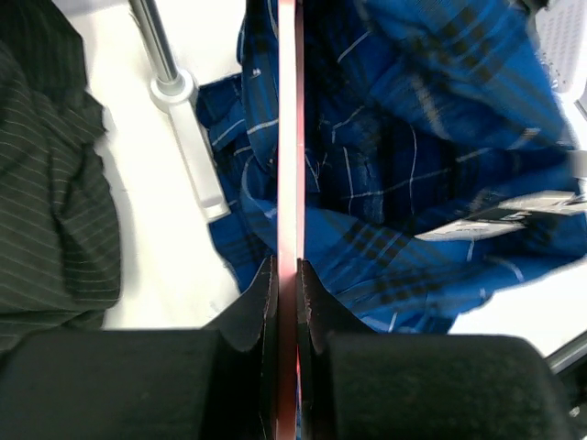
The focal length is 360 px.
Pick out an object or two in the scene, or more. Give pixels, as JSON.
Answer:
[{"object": "pink hanger", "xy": [287, 137]}]

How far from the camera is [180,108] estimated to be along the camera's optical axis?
460 mm

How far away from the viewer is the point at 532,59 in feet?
0.56

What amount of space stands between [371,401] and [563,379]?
0.02m

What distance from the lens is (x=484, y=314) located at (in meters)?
0.47

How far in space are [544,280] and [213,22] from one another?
0.60 m

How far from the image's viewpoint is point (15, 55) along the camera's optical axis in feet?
1.41

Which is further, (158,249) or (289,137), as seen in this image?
(158,249)

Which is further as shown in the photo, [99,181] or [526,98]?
[99,181]

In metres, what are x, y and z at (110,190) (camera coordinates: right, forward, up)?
(-0.210, 0.404, 0.038)

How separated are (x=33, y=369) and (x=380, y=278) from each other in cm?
23.3

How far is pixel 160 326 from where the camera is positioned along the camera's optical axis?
405mm

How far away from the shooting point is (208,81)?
498 millimetres

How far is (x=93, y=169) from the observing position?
398mm

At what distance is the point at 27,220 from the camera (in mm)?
329

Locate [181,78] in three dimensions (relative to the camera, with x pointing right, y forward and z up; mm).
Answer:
(-144, 451, 184)

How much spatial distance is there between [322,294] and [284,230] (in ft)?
0.11

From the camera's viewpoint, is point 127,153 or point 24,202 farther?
point 127,153
